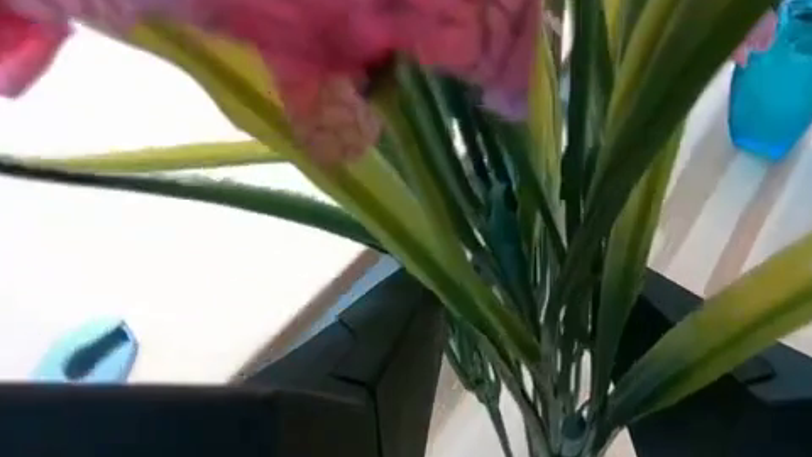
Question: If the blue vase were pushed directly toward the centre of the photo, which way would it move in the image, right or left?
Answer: Left.

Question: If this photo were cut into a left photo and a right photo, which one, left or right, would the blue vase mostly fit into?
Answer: Right.

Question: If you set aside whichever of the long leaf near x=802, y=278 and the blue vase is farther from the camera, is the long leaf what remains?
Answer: Yes.

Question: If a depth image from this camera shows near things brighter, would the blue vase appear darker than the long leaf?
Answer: Yes.

